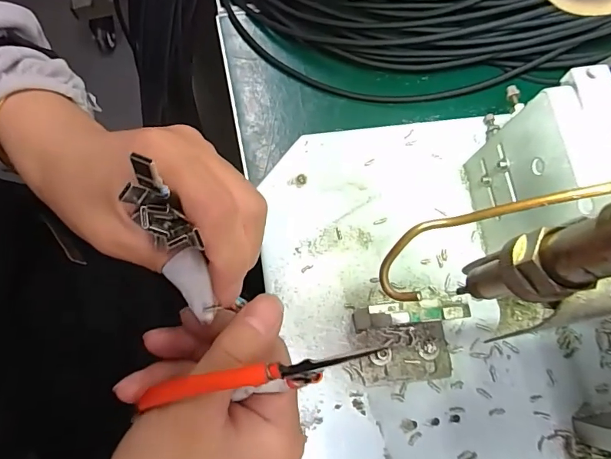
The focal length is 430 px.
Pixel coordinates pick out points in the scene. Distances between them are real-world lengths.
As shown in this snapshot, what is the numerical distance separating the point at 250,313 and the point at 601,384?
21.2 centimetres

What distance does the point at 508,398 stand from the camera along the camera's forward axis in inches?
9.76

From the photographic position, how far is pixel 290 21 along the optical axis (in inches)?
11.95

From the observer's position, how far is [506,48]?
288mm

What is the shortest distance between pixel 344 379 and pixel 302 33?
0.746 ft

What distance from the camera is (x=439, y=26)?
291 mm

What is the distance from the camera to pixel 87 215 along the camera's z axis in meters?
0.178

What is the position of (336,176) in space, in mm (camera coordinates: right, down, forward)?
(19, -33, 272)

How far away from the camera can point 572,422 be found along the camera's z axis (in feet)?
0.809

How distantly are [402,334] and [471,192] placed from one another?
0.329ft

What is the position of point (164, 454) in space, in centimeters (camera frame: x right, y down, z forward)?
(-5.1, 8.2, 15.3)

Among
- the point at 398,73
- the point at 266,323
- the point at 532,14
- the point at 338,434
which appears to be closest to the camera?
the point at 266,323

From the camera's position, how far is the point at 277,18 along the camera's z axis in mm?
306

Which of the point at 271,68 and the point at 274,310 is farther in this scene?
the point at 271,68

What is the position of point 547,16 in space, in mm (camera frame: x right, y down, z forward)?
(145, -128, 273)

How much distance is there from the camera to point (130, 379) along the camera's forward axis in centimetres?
17.9

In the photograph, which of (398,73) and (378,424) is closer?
(378,424)

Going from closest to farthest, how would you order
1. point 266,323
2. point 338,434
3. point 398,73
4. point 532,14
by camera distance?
point 266,323 → point 338,434 → point 532,14 → point 398,73

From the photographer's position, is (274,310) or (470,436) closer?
(274,310)

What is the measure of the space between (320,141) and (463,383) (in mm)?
165

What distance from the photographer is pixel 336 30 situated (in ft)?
0.981

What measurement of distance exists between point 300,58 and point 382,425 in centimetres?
24.1

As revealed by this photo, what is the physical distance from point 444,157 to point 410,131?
2.8 centimetres
